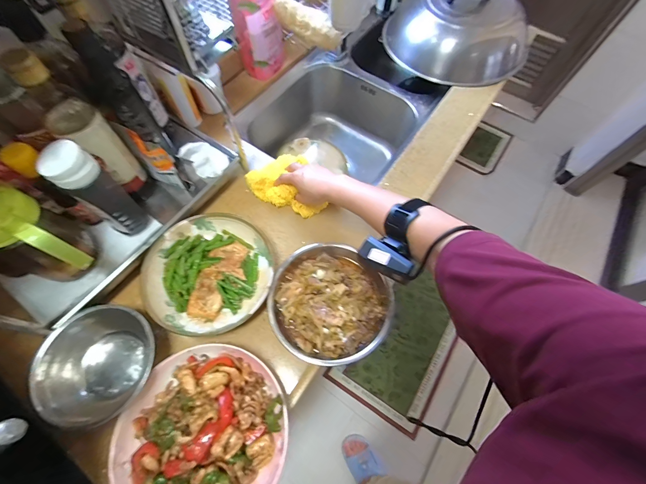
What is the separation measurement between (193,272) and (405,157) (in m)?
0.470

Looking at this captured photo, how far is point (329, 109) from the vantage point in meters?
0.866

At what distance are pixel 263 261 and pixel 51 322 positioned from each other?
0.303 meters

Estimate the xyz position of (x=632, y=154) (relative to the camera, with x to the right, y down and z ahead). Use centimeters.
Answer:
(157.8, -44.6, 148.6)

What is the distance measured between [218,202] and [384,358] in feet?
2.993

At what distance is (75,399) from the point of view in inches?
15.24

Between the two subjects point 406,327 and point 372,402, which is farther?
point 406,327

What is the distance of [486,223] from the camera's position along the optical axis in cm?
176.9

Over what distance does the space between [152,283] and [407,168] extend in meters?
0.514

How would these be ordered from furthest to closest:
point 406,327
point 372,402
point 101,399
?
point 406,327, point 372,402, point 101,399

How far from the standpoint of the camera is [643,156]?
4.738 ft

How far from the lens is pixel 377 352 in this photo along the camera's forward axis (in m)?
1.152

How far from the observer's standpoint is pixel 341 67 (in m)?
0.775

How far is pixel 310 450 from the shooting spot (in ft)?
3.304

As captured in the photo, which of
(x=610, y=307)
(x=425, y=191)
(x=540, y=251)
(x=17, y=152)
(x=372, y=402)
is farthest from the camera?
(x=540, y=251)

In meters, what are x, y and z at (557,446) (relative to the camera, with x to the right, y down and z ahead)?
(0.138, 0.120, 0.171)

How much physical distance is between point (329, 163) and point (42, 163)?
613mm

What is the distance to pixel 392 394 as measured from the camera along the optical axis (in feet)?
3.632

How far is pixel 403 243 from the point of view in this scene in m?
0.355

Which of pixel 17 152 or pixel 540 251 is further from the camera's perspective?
pixel 540 251

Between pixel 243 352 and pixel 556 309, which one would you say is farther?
pixel 243 352

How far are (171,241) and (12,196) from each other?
187mm

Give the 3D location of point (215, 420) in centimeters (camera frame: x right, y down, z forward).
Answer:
(-13.4, 22.2, 36.2)
